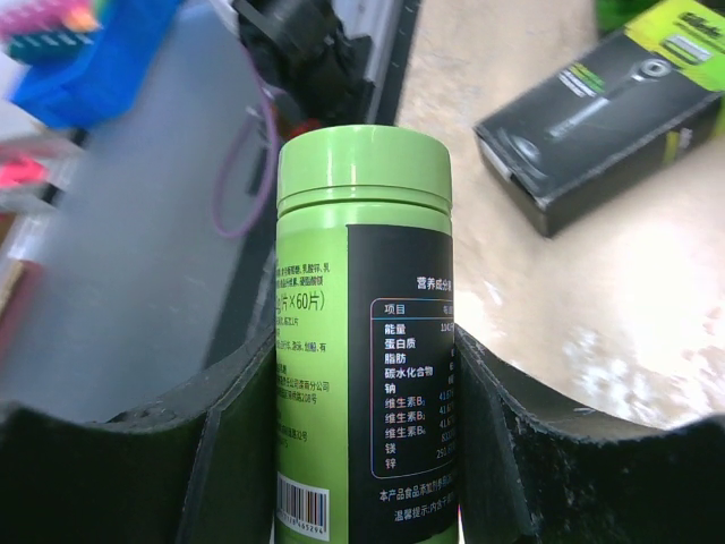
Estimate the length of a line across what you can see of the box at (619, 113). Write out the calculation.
Real size: about 10.4 cm
Opposite edges: (583, 57), (655, 169)
Size in the image = sqrt((655 - 583)^2 + (169 - 57)^2) = 133 px
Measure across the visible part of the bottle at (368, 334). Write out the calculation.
Real size: about 4.4 cm
Opposite edges: (276, 334), (452, 334)
Size in the image = 452 - 276 = 176 px
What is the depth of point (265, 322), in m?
0.425
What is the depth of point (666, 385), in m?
0.283
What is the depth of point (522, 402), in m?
0.083
